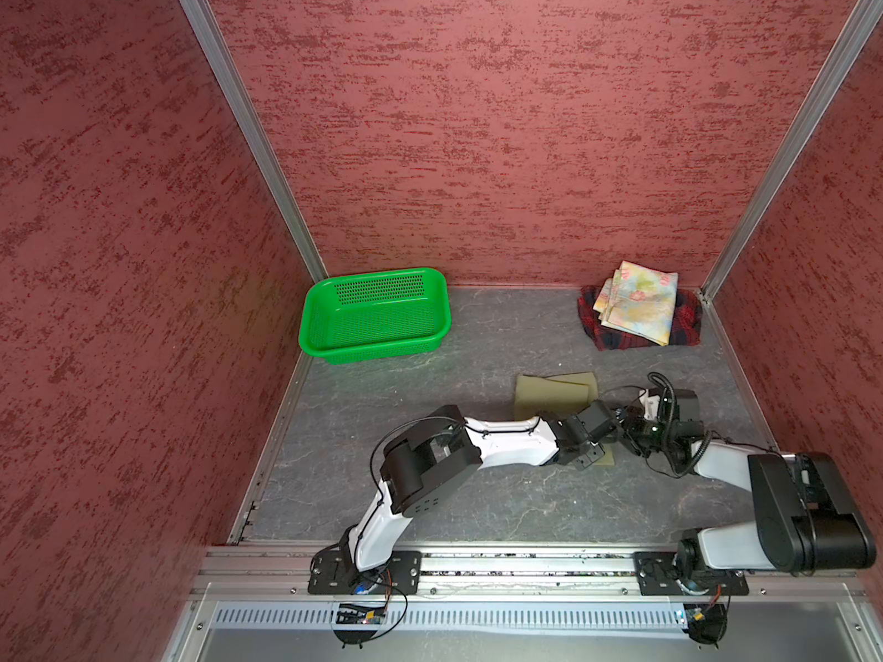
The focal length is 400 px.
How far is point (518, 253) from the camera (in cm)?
117.0
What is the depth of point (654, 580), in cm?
74.3
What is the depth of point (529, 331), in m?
1.137
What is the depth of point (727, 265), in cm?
117.9
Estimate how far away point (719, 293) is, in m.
1.258
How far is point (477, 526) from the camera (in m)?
0.808
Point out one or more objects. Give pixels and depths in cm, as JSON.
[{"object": "slotted cable duct", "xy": [670, 616], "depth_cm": 71.8}]
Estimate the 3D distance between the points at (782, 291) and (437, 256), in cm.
89.8
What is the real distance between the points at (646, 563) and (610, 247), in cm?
78.1
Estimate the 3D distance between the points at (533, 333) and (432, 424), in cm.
64.3
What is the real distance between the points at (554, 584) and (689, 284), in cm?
94.5
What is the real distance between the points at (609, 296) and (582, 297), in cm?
10.2
